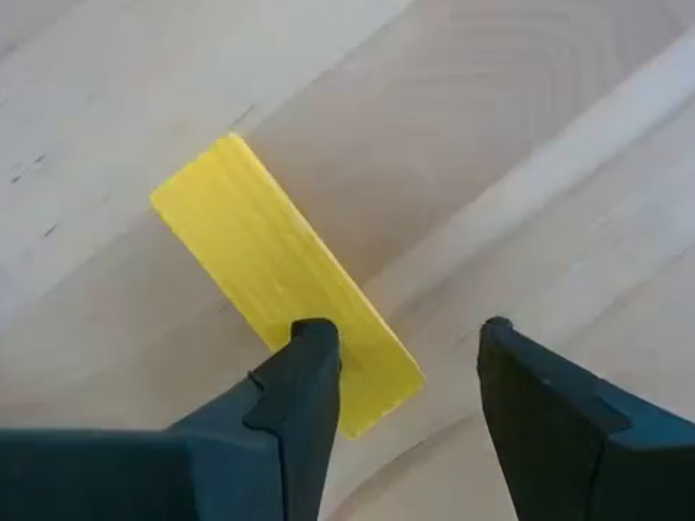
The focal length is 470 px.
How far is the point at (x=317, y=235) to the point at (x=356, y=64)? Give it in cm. Around 3.4 cm, point to point.
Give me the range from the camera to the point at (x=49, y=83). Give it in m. The depth is 0.090 m.
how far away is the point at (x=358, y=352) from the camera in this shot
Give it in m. The point at (x=358, y=352) sits about 0.097 m away.
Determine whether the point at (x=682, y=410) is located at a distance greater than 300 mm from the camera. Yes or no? No
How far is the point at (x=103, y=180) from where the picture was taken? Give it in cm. About 9.4 cm.
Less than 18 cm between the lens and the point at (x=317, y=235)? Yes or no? Yes
